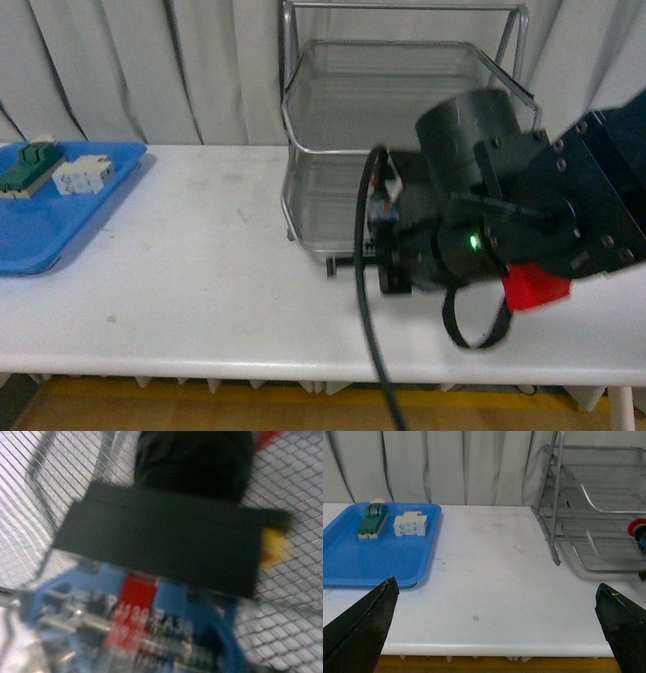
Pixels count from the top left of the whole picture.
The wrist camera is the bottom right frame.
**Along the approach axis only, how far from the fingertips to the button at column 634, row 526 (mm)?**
309 millimetres from the fingertips.

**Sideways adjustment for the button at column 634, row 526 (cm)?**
Approximately 29.1 centimetres right.

